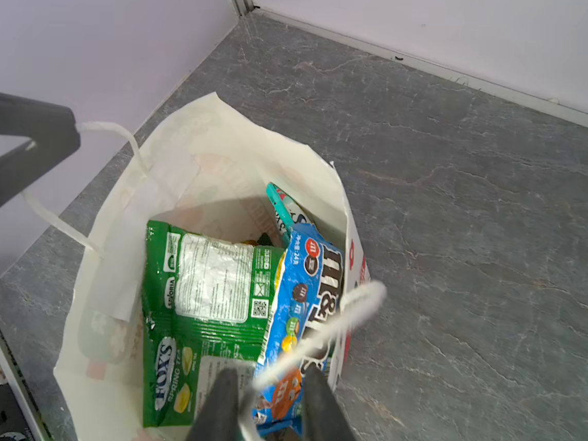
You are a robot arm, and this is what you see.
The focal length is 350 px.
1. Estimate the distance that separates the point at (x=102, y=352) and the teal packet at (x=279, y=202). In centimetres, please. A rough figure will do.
17 centimetres
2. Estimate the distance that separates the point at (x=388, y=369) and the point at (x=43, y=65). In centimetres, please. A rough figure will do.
64 centimetres
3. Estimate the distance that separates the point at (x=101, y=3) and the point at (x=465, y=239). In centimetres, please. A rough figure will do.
64 centimetres
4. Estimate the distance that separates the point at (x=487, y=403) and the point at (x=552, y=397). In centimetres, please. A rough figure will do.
6 centimetres
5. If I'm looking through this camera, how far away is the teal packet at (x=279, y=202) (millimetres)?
308 millimetres
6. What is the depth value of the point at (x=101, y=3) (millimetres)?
529 millimetres
